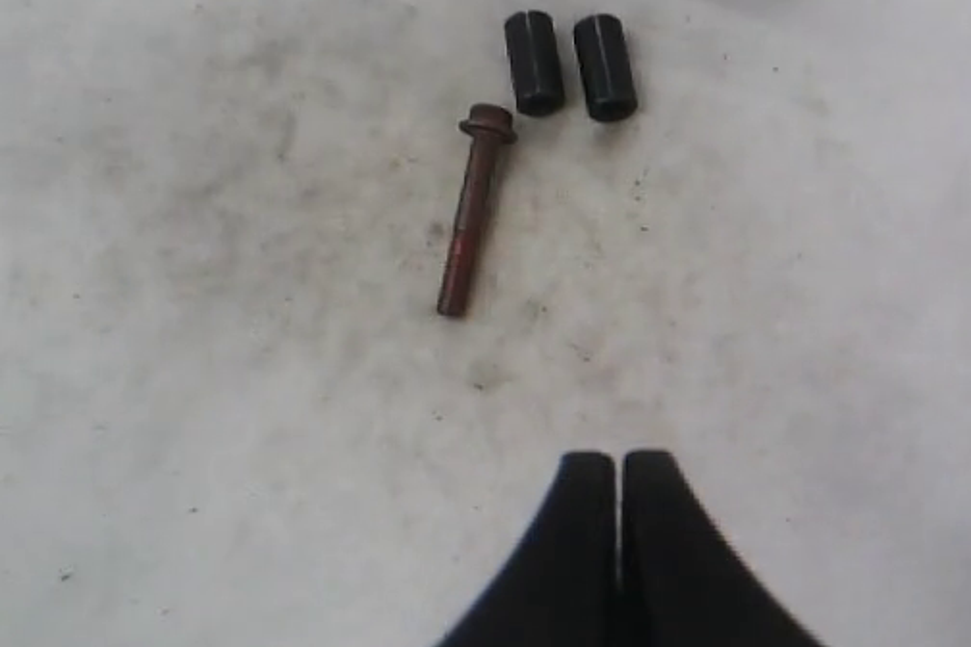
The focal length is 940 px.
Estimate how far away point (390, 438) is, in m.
0.31
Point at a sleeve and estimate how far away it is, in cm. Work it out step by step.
Location: (536, 64)
Edges: (526, 13), (543, 115)
Size in pixels = sqrt((543 - 526)**2 + (115 - 13)**2) = 103 px
Physical size ~ 3.6 cm
Distance from the camera = focal length * physical size / size in pixels = 940 * 3.6 / 103 = 32.9 cm
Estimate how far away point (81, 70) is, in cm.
37.2
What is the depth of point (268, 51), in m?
0.36
